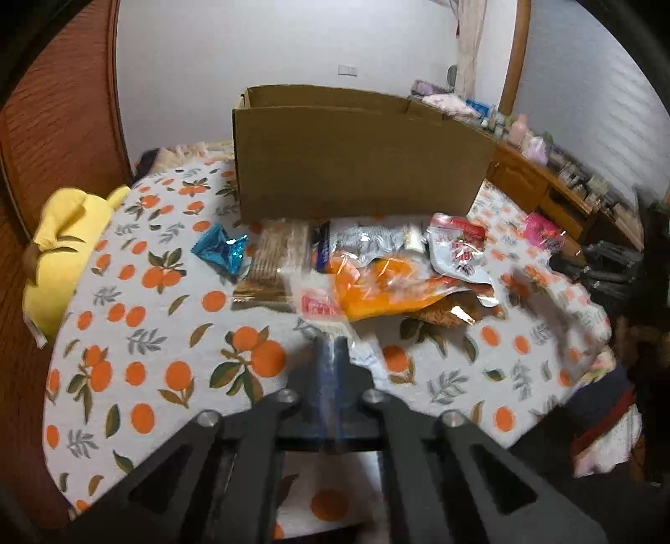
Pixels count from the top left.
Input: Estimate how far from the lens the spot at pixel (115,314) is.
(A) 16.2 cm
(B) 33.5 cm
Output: (A) 16.2 cm
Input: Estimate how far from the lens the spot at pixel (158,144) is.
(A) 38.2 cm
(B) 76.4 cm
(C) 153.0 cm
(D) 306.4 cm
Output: (C) 153.0 cm
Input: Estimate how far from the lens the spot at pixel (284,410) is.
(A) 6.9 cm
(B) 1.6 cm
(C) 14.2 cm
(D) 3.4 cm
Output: (A) 6.9 cm
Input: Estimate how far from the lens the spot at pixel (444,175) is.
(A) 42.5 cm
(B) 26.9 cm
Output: (B) 26.9 cm
